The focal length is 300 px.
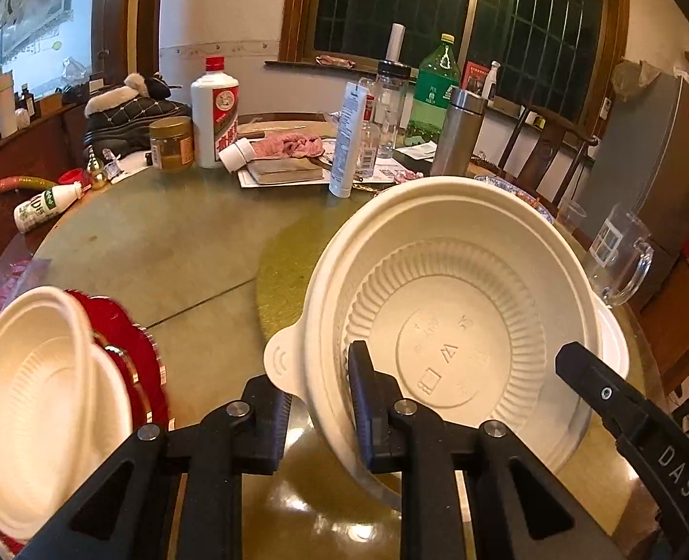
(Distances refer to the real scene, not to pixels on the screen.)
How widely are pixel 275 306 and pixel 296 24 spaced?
161.6cm

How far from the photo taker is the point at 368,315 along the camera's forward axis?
138mm

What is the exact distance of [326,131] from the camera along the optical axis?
2.364 ft

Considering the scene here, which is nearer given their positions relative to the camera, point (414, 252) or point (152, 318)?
point (414, 252)

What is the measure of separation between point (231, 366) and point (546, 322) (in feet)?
0.77

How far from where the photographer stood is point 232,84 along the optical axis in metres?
0.36

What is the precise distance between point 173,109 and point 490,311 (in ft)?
2.25

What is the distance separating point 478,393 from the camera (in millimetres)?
138

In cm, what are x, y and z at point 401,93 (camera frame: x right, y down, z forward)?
(11.9, -36.5, 50.0)

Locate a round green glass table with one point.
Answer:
[189,256]

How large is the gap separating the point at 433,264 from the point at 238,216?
1.012 ft

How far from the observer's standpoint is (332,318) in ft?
0.33

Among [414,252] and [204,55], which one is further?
[204,55]

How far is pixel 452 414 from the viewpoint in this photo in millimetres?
133

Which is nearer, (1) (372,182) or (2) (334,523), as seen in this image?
(2) (334,523)

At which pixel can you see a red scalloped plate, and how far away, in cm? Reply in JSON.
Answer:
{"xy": [136, 344], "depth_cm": 14.9}

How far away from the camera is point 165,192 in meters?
0.40

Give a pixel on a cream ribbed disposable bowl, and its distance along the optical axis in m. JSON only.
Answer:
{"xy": [456, 324], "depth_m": 0.148}

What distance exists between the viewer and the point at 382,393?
3.43 inches

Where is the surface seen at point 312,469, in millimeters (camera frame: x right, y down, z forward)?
(-20, 140, 187)
